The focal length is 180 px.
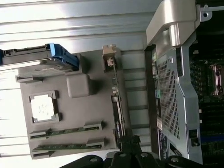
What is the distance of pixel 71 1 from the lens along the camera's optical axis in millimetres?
380

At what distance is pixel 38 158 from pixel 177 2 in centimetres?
36.0

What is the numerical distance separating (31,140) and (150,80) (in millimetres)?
270

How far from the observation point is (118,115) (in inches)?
11.42

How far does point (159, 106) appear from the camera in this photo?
32.3 cm

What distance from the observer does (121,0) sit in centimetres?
37.7

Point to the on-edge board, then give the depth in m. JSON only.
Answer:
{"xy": [115, 110], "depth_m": 0.290}

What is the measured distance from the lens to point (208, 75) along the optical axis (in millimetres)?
347

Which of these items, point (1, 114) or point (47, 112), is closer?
point (47, 112)

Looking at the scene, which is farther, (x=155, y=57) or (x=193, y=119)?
(x=155, y=57)

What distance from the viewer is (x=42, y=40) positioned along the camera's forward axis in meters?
0.381

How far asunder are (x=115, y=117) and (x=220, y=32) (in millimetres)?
266

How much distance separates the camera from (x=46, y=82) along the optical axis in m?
0.368

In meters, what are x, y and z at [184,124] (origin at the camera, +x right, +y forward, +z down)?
(0.087, 0.204, 0.048)

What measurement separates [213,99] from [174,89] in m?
0.169

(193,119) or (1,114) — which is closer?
(193,119)

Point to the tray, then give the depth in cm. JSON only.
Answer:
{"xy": [92, 106], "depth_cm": 36.4}

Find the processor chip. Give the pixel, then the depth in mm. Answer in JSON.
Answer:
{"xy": [44, 107], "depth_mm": 354}

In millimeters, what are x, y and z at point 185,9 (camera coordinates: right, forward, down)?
(86, 202, -88)

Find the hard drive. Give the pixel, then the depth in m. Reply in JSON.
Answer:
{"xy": [34, 58], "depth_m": 0.222}

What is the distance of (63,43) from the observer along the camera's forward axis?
0.379 metres

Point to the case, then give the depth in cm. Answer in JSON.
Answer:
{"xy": [172, 88], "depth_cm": 23.8}
